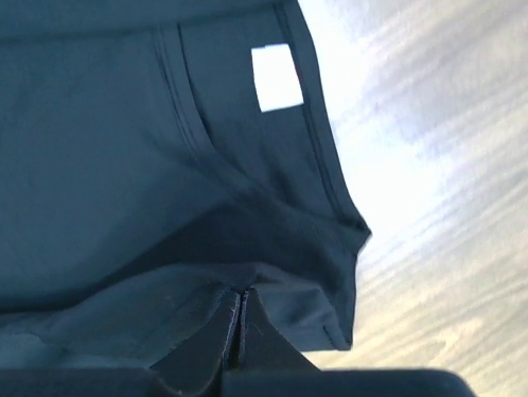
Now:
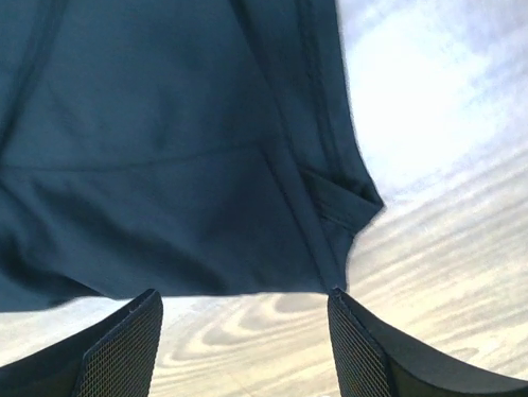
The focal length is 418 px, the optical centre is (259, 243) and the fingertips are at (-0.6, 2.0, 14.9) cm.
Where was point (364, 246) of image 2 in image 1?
[358, 267]
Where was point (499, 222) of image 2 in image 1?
[440, 247]
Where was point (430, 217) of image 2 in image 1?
[396, 246]
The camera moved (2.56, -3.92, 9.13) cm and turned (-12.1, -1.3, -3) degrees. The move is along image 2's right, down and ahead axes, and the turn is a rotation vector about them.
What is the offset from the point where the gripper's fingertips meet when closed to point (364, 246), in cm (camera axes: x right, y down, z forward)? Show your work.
In image 1: (358, 267)
Lens distortion: small
With the camera's turn undone = (358, 267) rotated by (12.1, 1.3, 3) degrees = (370, 184)
Shift in y = 184 − 246 = -62 px
Pixels from centre = 184 − 243 = -59 px
Depth = (focal length × move down − pixels from centre × move ahead) ÷ shift = (418 × (-3.92) − (-59) × 9.13) ÷ (-62) = (-1638.56 − (-538.67)) ÷ (-62) = -1099.89 ÷ (-62) = 17.7 cm
Right of the camera = (x − centre x) × depth ÷ focal length = (364 − 259) × 17.7 ÷ 418 = 4.4 cm
Down from the camera = (y − centre y) × depth ÷ focal length = (246 − 243) × 17.7 ÷ 418 = 0.1 cm
Offset = (right, down, depth) − fingertips = (4.4, 0.1, 17.7) − (-0.6, 2.0, 14.9) = (5.0, -1.9, 2.8) cm
Is that point where the fingertips would close? no
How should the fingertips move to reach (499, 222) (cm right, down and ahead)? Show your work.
In image 1: (440, 247)
Lens distortion: small
With the camera's turn undone = (440, 247) rotated by (12.1, 1.3, 3) degrees = (457, 167)
Shift in y = 167 − 222 = -55 px
Pixels from centre = 167 − 243 = -76 px
Depth = (focal length × move down − pixels from centre × move ahead) ÷ shift = (418 × (-3.92) − (-76) × 9.13) ÷ (-55) = (-1638.56 − (-693.88)) ÷ (-55) = -944.68 ÷ (-55) = 17.2 cm
Right of the camera = (x − centre x) × depth ÷ focal length = (499 − 259) × 17.2 ÷ 418 = 9.9 cm
Down from the camera = (y − centre y) × depth ÷ focal length = (222 − 243) × 17.2 ÷ 418 = -0.9 cm
Offset = (right, down, depth) − fingertips = (9.9, -0.9, 17.2) − (-0.6, 2.0, 14.9) = (10.5, -2.9, 2.3) cm
Is that point where the fingertips would close? no
